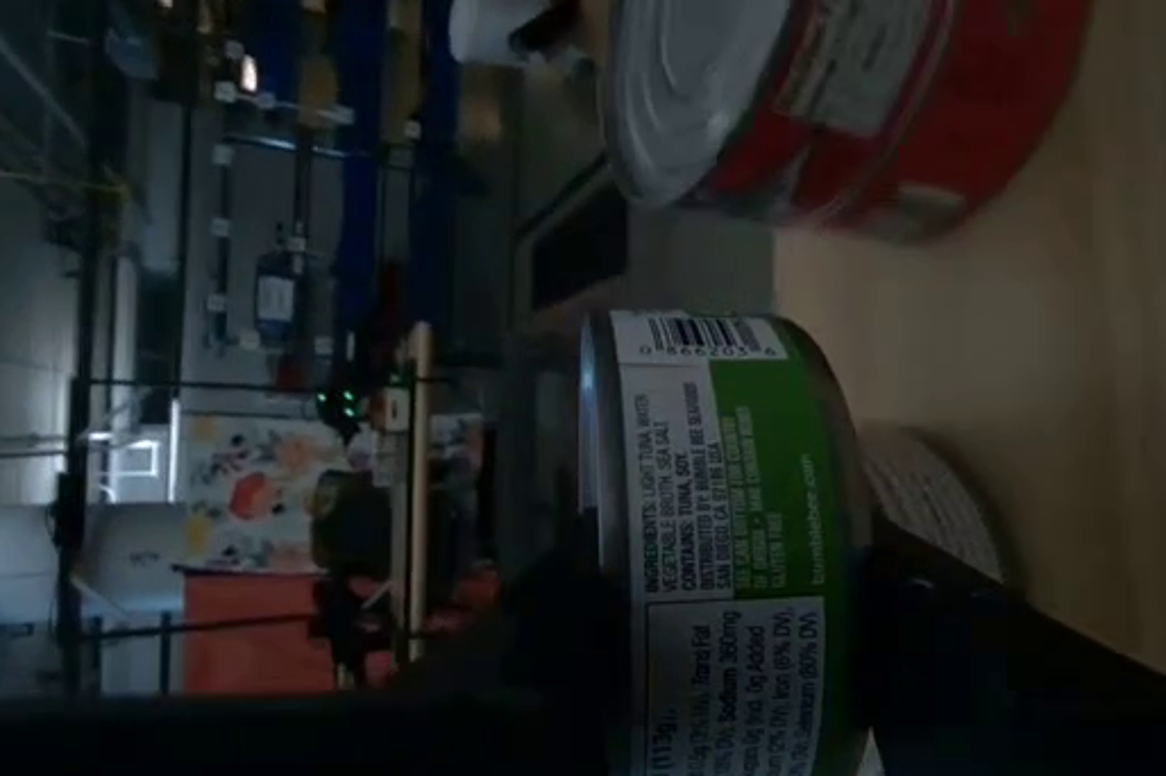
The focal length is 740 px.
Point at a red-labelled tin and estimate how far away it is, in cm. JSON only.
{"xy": [845, 114], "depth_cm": 13.1}
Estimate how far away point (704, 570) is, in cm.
8.3
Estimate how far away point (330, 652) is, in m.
2.569
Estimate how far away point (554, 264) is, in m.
3.459
